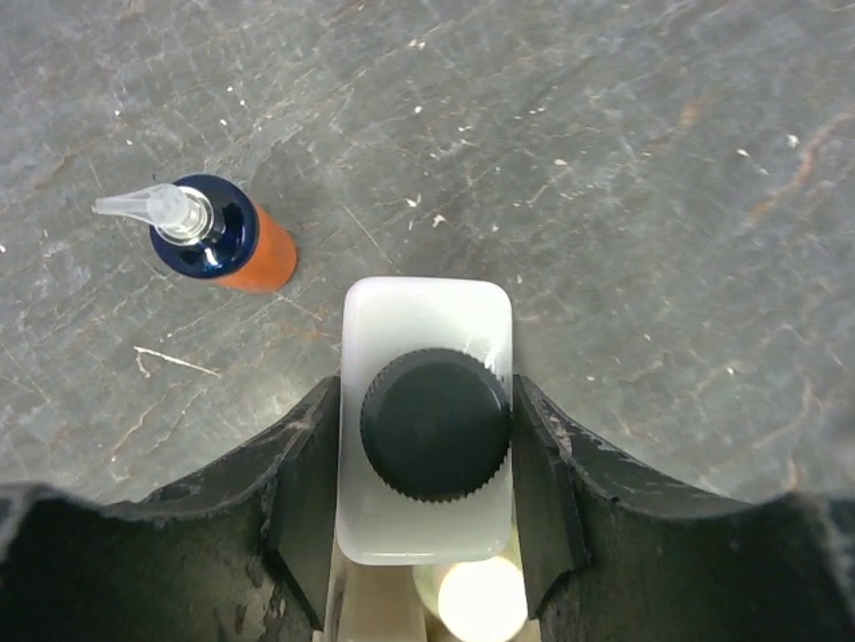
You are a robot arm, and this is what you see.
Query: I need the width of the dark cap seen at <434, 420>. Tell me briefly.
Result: For the dark cap seen at <434, 420>, the width is 3.5 centimeters.
